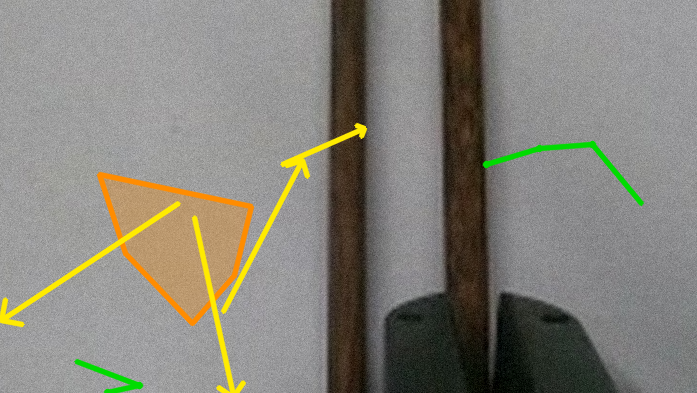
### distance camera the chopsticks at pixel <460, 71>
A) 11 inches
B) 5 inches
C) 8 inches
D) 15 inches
B

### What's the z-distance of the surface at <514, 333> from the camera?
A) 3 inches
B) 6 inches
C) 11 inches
A

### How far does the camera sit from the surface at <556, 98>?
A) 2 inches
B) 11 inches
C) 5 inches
C

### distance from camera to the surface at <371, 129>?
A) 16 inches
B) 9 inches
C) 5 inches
C

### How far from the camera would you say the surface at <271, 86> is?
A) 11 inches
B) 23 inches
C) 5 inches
C

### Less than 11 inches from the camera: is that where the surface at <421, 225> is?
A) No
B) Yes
B

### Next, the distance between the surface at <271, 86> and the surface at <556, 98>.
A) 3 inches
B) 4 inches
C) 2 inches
C

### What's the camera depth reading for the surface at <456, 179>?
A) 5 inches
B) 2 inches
A

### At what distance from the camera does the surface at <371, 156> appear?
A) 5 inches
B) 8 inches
A

